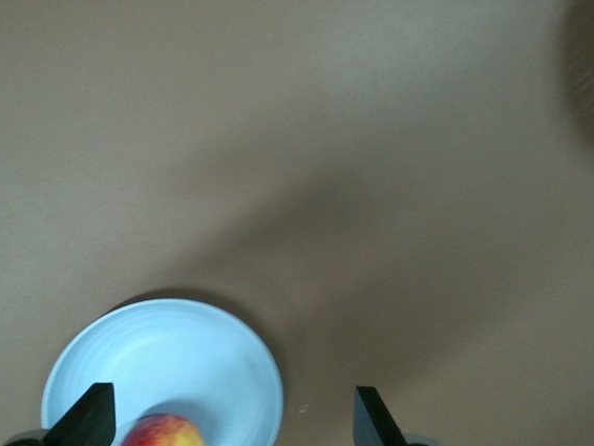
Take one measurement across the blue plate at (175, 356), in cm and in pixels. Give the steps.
Real span ~ 19.9 cm
Edges: (42, 401), (282, 401)
Apparent span = 282 - 42 = 240 px
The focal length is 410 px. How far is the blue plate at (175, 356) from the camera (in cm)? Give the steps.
Distance = focal length * real span / apparent span = 410 * 19.9 / 240 = 34.0 cm
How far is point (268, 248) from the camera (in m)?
0.366
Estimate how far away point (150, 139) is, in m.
0.335
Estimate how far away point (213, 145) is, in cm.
34.4
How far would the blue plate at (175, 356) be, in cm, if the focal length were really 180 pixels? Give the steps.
Distance = focal length * real span / apparent span = 180 * 19.9 / 240 = 14.9 cm
